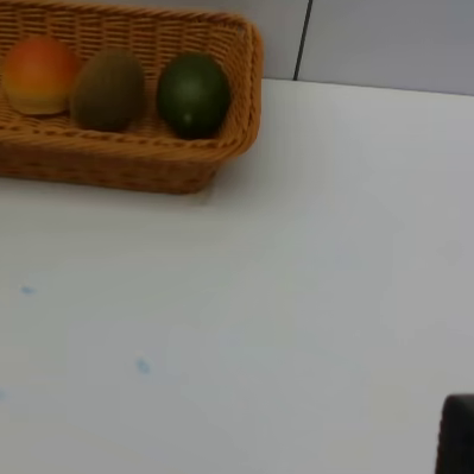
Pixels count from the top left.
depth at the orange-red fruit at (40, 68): 60.3 centimetres.
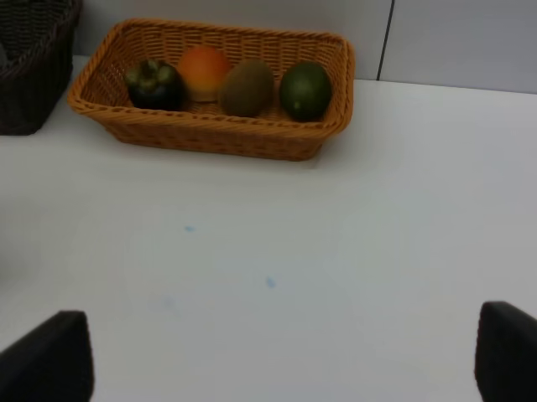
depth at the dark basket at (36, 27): 68.2 centimetres.
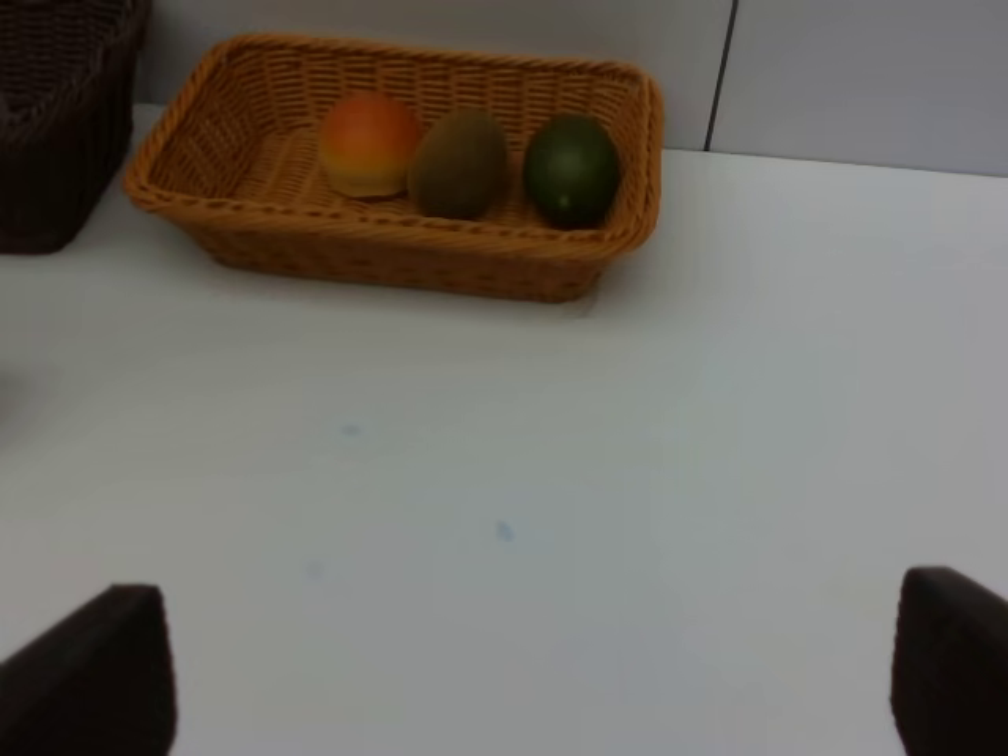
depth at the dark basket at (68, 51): 68.1 centimetres.
